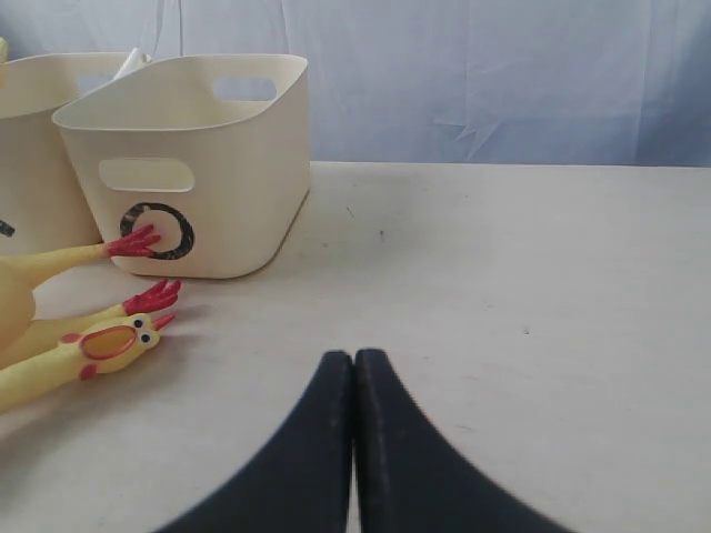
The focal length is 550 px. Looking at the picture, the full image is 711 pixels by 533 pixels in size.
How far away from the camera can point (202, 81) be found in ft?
2.061

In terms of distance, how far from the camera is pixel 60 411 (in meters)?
0.362

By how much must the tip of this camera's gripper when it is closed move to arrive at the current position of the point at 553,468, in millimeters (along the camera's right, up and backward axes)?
(111, -93, -186)

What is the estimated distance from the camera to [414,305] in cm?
43.6

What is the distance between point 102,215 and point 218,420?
20.6 cm

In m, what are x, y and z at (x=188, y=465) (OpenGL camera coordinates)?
(-0.096, -0.129, -0.320)

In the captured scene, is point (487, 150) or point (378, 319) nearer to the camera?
point (378, 319)

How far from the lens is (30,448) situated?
338 millimetres

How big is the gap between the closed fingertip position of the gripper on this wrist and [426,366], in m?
0.267

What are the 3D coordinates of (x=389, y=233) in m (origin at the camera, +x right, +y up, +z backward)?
(0.035, 0.010, -0.536)

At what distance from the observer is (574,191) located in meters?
0.590

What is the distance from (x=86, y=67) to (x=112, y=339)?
0.435 metres

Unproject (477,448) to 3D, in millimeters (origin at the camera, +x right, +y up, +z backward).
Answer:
(72, -119, -320)

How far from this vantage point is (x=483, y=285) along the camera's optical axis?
0.454 m

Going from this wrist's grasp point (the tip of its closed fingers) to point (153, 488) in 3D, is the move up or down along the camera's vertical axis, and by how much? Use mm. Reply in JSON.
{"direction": "down", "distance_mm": 105}

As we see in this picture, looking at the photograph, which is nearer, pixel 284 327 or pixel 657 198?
pixel 284 327

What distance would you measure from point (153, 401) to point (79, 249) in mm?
152

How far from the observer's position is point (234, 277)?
0.480m

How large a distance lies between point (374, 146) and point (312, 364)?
0.489m

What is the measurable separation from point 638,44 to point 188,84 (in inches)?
21.06

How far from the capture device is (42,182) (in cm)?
47.6

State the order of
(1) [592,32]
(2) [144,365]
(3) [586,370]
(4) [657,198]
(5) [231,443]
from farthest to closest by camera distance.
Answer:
1. (1) [592,32]
2. (4) [657,198]
3. (2) [144,365]
4. (3) [586,370]
5. (5) [231,443]

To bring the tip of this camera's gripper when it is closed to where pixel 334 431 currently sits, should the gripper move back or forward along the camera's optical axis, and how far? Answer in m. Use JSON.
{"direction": "back", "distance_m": 0.037}

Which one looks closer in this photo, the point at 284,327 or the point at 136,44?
the point at 284,327

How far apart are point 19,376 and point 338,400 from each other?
12.75 inches

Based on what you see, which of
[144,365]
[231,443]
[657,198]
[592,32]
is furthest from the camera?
[592,32]

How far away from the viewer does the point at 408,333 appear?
408mm
